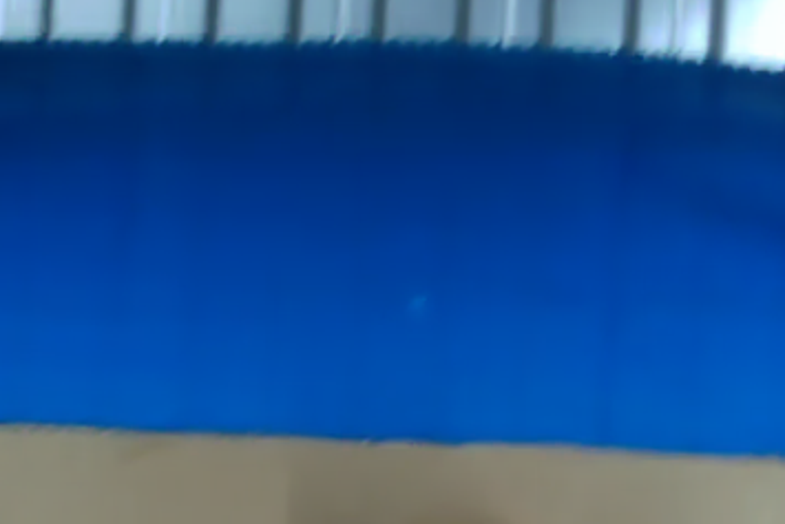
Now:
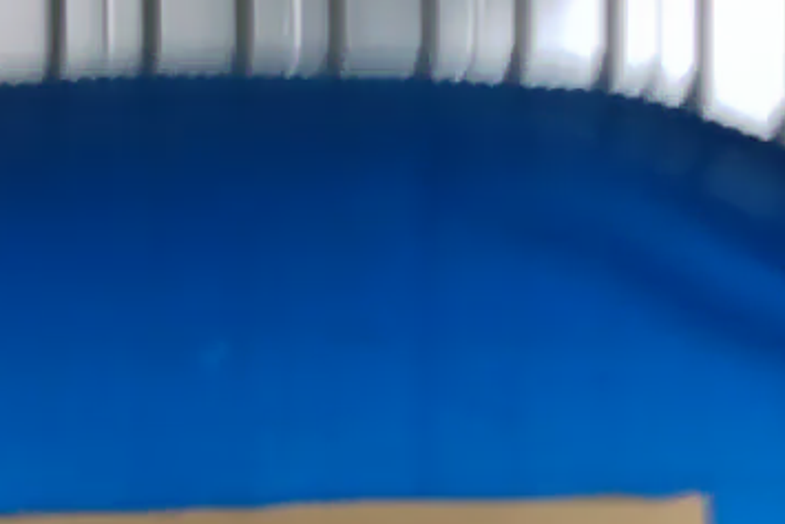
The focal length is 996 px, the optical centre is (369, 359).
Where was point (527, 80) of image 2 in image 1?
[728, 60]
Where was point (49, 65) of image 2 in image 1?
[289, 26]
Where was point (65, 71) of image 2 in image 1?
[303, 33]
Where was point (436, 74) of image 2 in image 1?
[642, 49]
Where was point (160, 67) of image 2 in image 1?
[388, 36]
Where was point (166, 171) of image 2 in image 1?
[386, 133]
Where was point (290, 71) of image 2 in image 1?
[507, 42]
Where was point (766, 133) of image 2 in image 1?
out of view
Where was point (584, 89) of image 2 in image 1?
[777, 75]
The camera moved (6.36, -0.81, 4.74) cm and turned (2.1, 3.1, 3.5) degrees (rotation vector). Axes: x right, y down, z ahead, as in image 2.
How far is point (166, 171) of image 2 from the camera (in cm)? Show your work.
In image 1: (386, 133)
Lens distortion: small
Without the rotation = (386, 133) rotated by (-2.1, -3.1, -3.5) degrees = (320, 172)
Parallax in x = 320 - 166 = 154 px
Pixels from centre = 320 - 369 = -49 px
Depth = (focal length * move right - pixels from centre * move ahead) / parallax = (996 * 6.36 - (-49) * 4.74) / 154 = (6334.56 - (-232.26)) / 154 = 6566.82 / 154 = 42.6 cm
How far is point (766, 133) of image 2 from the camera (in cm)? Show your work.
In image 1: out of view, so can't triangulate
Depth by eye ~ 44.3 cm
